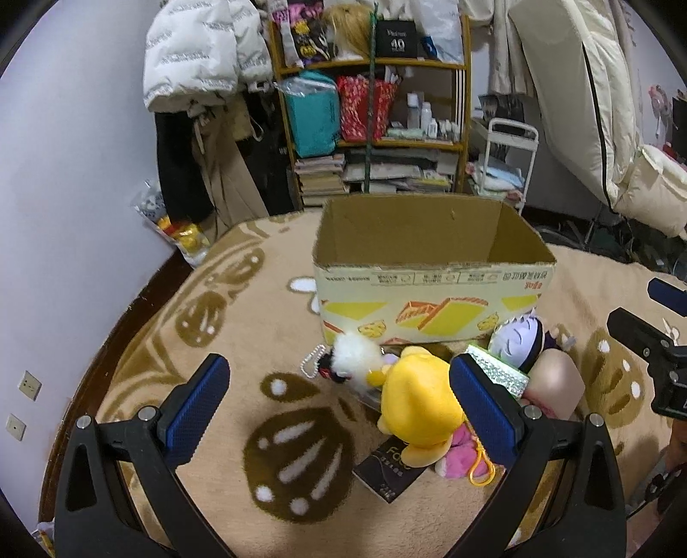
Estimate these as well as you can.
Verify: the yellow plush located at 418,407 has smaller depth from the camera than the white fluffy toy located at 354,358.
yep
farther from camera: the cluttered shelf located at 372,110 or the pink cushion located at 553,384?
Comparing the cluttered shelf located at 372,110 with the pink cushion located at 553,384, the object at greater depth is the cluttered shelf.
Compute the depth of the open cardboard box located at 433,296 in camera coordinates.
The open cardboard box located at 433,296 is at a depth of 231 mm.
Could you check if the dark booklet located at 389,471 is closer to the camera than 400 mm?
yep
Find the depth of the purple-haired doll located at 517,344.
The purple-haired doll located at 517,344 sits 217 mm from the camera.
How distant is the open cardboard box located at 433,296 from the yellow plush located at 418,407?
As the crow flies, the yellow plush located at 418,407 to the open cardboard box located at 433,296 is 101 mm.
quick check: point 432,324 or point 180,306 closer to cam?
Looking at point 432,324 and point 180,306, the camera sits closer to point 432,324.
